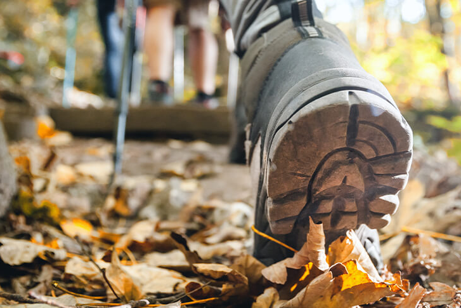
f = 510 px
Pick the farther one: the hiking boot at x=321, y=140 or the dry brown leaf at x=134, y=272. dry brown leaf
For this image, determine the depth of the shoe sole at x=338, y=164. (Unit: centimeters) 35.6
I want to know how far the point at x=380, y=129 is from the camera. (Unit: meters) 0.347
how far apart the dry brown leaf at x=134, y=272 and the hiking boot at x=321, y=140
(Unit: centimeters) 21.0
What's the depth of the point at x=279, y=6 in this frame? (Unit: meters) 0.454
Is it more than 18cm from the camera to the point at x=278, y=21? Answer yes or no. yes
